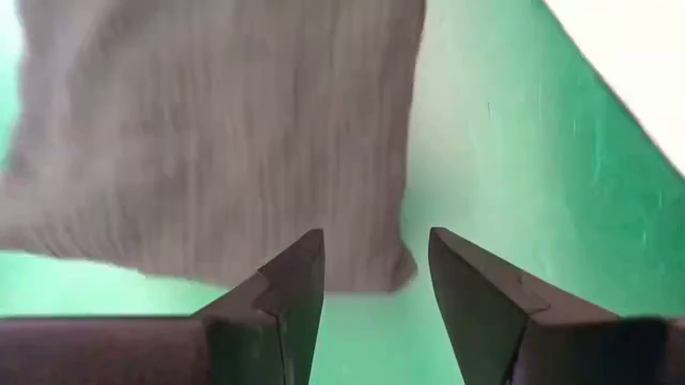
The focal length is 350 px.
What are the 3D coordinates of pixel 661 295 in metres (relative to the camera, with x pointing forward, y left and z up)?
(0.184, -0.172, -0.055)

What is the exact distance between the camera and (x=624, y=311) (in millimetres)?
186

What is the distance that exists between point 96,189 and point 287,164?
9.7 centimetres

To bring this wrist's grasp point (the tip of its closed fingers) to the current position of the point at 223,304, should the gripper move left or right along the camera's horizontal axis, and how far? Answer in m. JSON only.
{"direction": "left", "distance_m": 0.032}

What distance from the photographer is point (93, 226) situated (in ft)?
0.575

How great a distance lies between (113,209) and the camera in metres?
0.175

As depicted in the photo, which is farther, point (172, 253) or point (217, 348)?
point (172, 253)

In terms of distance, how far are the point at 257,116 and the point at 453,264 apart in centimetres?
12.7

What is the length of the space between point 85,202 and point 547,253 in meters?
0.243

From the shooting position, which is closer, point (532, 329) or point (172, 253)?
point (532, 329)

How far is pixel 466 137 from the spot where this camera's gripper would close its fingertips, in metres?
0.105

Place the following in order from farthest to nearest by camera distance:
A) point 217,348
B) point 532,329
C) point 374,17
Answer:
point 374,17 > point 532,329 > point 217,348

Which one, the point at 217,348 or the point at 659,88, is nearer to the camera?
the point at 217,348

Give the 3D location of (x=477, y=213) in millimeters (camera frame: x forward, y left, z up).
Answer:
(187, -74, -11)

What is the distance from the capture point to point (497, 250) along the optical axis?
0.189m

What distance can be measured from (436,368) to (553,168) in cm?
12.9

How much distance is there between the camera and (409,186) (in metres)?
0.189

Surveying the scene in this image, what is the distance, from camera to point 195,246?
0.591ft

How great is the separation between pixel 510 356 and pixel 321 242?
0.186 ft

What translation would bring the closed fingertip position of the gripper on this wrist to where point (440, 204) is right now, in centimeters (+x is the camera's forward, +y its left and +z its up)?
(8.0, -4.3, 1.3)

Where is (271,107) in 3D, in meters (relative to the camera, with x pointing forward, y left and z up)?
(0.175, 0.036, 0.044)

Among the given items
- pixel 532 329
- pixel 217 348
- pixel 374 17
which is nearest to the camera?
pixel 217 348

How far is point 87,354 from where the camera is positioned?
0.034 meters

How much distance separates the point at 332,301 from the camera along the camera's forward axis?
199 mm

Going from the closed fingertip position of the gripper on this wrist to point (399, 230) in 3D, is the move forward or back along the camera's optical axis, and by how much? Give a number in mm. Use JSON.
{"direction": "forward", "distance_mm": 77}

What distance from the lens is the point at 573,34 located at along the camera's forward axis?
0.570 feet
